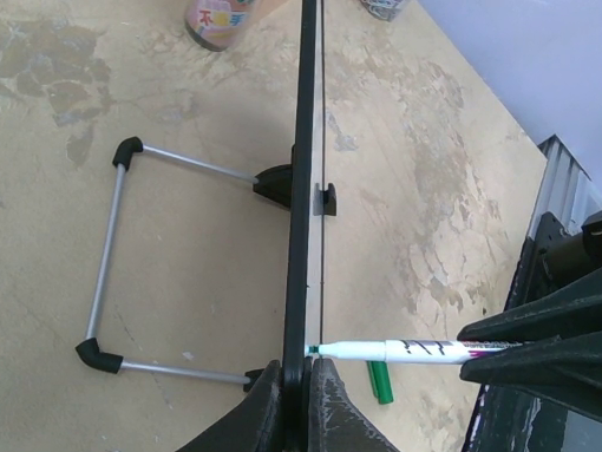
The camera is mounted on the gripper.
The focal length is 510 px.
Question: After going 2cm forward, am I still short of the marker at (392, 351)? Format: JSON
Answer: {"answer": true}

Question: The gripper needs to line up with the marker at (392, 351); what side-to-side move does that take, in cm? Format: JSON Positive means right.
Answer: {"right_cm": 3.4}

